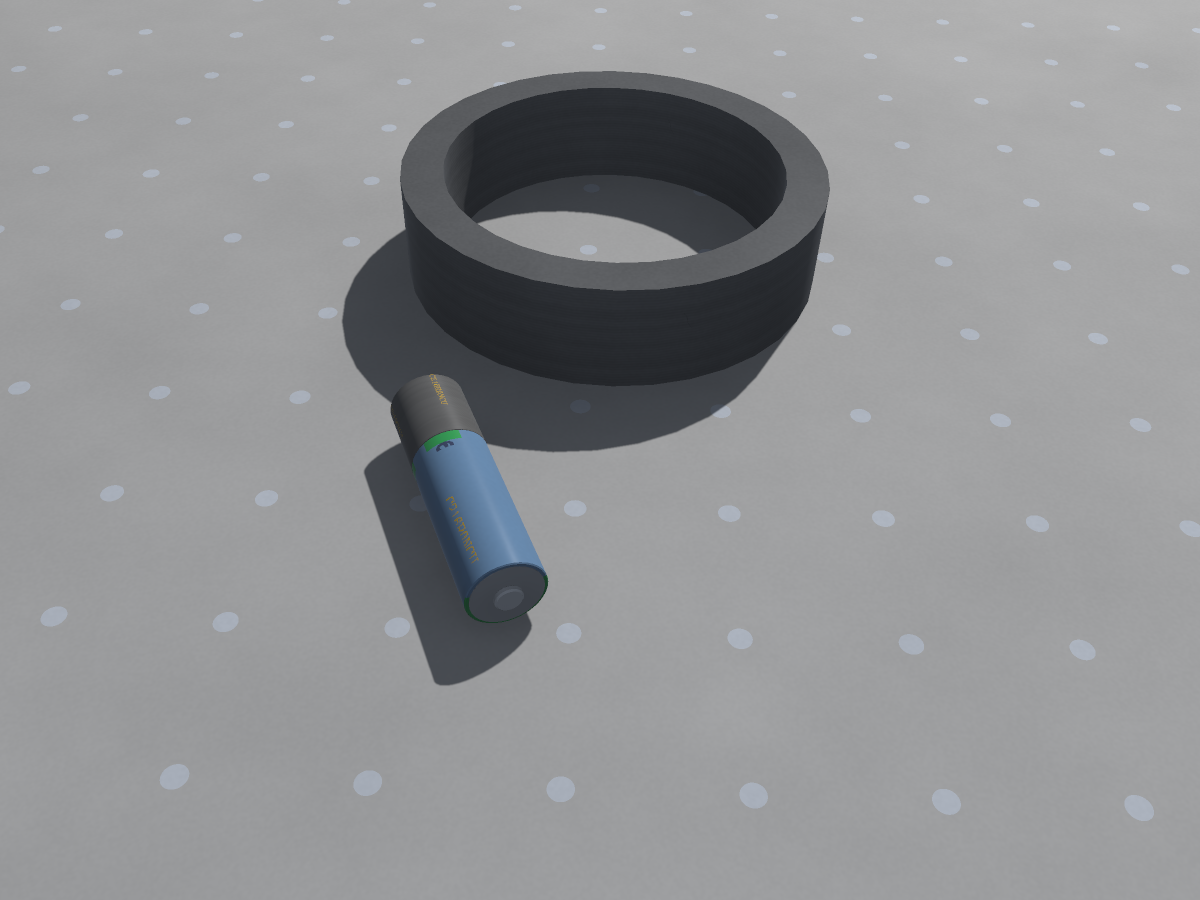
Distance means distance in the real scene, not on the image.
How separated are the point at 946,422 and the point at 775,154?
2.97 inches

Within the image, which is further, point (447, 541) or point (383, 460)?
point (383, 460)

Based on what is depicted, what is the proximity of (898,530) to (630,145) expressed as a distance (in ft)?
0.435

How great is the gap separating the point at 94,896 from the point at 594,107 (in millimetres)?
205

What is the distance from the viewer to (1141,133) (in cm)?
31.5

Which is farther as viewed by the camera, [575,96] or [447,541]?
[575,96]

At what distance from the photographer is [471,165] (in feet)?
0.872

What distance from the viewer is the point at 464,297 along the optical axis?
228mm

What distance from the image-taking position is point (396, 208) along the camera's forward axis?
27.7cm

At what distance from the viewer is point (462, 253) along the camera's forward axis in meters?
0.220

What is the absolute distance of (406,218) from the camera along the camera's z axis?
24.0 cm

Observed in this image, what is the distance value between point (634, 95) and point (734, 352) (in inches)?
3.23

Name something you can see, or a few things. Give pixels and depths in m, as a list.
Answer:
- battery (467, 501): 0.185 m

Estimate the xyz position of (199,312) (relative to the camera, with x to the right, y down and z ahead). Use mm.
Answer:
(-88, -30, 244)

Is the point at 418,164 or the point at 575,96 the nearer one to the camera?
the point at 418,164

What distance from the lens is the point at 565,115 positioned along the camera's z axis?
0.910 ft

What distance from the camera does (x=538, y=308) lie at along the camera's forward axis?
0.718 ft

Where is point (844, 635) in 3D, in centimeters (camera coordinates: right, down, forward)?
(4.1, 3.1, 18.5)
